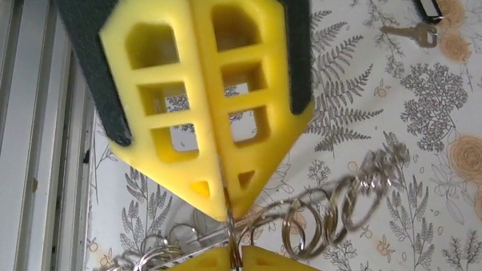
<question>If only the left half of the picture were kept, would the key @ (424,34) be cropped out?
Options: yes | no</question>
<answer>yes</answer>
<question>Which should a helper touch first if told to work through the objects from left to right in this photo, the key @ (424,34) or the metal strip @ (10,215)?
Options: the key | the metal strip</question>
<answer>the metal strip</answer>
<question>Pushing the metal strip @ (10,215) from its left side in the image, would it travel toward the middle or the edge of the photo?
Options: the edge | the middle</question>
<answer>the middle</answer>
